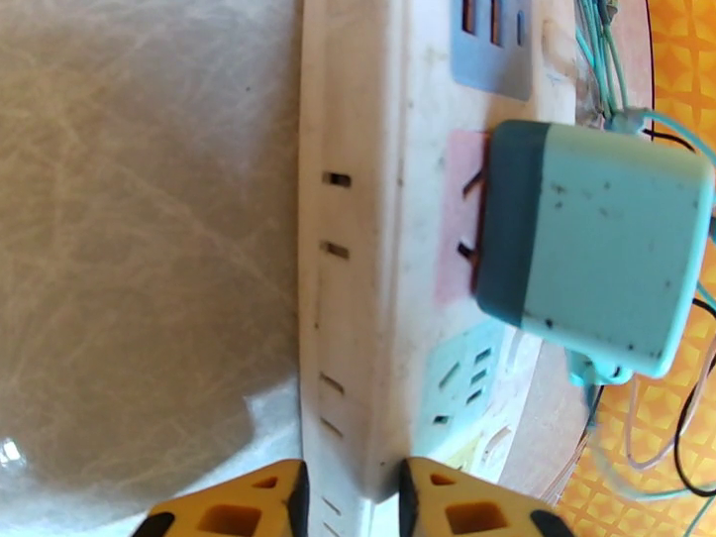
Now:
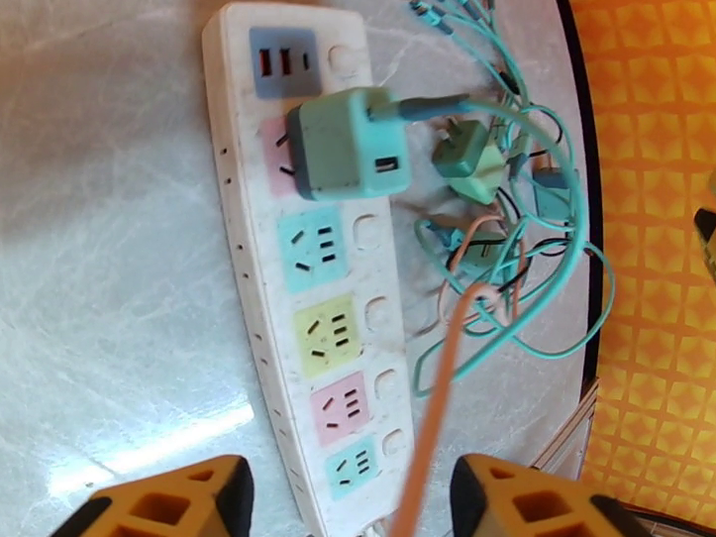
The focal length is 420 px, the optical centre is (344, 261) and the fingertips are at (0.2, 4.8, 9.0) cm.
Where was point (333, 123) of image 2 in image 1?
[643, 212]
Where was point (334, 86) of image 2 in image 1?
[545, 90]
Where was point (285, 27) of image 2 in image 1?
out of view
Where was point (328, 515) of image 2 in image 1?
out of view
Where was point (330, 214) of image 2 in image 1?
[496, 327]
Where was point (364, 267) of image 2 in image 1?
[505, 394]
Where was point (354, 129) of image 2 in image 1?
[692, 248]
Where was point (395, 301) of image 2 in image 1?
[514, 427]
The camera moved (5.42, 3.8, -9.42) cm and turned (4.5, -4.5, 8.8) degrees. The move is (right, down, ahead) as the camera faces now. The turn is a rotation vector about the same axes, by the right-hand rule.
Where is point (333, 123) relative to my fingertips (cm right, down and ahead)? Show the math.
In image 1: (643, 212)
Lens distortion: too large to triangulate
Estimated depth ~ 14.3 cm
Right of the camera ~ -0.4 cm
Down from the camera ~ -4.9 cm
From the fingertips = (right, down, depth) - fingertips = (-0.4, -4.9, 14.3) - (0.2, 4.8, 9.0) = (-0.6, -9.7, 5.3) cm
Is that point where the fingertips would close? no
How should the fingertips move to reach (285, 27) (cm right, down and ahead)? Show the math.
In image 1: out of view, so can't triangulate
Estimated depth ~ 16.2 cm
Right of the camera ~ -2.6 cm
Down from the camera ~ -10.4 cm
From the fingertips = (right, down, depth) - fingertips = (-2.6, -10.4, 16.2) - (0.2, 4.8, 9.0) = (-2.8, -15.2, 7.2) cm
Is that point where the fingertips would close? no
